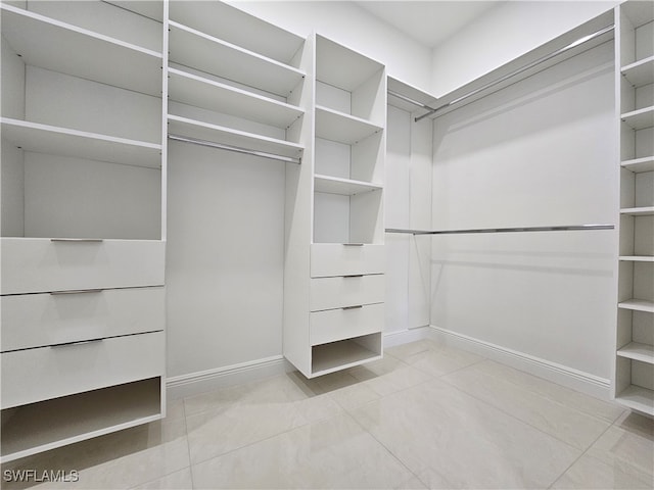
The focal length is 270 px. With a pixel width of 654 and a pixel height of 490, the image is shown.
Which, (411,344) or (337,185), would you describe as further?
(411,344)

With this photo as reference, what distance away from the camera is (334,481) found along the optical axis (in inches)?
40.6

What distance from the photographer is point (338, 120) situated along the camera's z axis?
1735 mm

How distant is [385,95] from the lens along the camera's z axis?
1823mm

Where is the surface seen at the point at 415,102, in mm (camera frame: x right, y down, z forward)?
(707, -1140, 2182)

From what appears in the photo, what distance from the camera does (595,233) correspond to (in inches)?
65.1

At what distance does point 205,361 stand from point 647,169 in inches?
105

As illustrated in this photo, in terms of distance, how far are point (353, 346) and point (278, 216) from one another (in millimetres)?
1066

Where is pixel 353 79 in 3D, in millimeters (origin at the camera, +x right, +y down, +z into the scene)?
(186, -1188, 1952)

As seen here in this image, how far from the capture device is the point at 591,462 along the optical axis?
1.12m

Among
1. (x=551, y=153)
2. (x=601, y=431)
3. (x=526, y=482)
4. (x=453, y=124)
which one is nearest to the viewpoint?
(x=526, y=482)

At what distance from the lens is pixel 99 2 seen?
4.33ft

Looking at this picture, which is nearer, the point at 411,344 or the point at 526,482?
the point at 526,482

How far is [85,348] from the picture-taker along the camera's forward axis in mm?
1034

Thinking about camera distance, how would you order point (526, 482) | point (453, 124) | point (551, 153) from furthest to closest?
point (453, 124), point (551, 153), point (526, 482)

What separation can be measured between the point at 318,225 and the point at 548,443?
166 centimetres

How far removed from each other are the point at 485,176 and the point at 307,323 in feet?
5.97

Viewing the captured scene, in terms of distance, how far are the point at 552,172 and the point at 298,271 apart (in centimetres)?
181

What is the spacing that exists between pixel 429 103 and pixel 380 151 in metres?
0.98

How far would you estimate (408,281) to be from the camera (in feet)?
8.05

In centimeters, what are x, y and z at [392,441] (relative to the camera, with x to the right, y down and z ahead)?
(30, 89, 124)

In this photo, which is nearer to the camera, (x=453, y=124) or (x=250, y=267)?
(x=250, y=267)

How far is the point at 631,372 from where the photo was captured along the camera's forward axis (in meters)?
1.51
